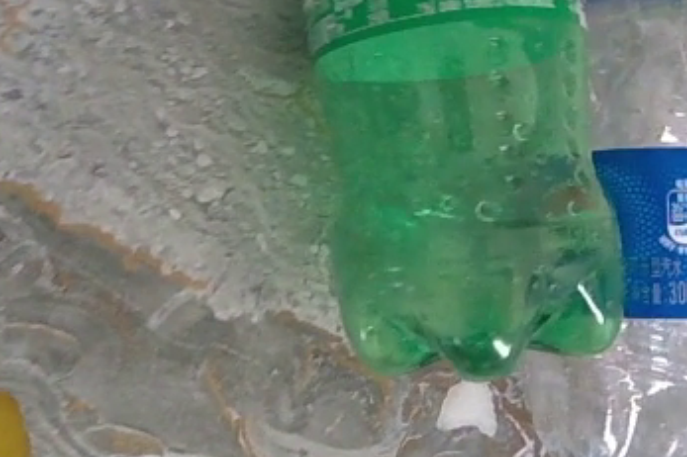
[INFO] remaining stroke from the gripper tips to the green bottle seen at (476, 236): 5.8 cm
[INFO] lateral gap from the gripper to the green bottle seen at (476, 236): 1.3 cm right
